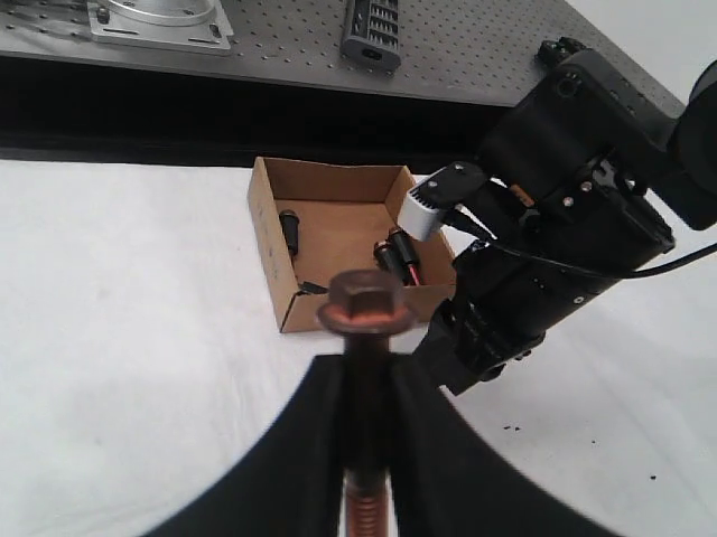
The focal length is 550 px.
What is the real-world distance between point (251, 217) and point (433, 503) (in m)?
0.440

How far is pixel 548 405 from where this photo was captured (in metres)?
0.450

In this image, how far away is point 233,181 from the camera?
0.517 metres

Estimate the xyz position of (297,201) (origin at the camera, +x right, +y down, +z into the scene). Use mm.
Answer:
(-58, -40, 522)

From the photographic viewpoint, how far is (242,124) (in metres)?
0.579

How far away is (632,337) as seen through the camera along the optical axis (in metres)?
0.541

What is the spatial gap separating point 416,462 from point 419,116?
606 mm

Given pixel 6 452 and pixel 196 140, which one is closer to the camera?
pixel 6 452

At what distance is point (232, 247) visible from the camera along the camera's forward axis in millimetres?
462

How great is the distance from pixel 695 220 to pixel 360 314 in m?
0.199

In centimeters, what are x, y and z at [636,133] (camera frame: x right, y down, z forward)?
(11.8, -4.7, 23.8)

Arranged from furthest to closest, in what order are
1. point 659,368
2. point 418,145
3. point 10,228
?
1. point 418,145
2. point 659,368
3. point 10,228

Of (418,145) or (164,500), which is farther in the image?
(418,145)

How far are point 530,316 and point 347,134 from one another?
39.9cm

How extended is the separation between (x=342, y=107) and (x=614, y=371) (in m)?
0.378

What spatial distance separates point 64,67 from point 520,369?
0.466 metres

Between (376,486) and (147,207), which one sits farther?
(147,207)

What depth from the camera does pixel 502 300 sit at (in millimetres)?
294

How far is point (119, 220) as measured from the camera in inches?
17.47

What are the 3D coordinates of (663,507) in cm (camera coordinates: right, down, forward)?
(22.7, 19.7, 41.7)

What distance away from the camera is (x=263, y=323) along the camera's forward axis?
0.420 metres

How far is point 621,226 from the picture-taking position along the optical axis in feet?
0.813

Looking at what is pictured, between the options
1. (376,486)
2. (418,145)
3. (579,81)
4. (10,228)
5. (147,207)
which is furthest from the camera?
(418,145)
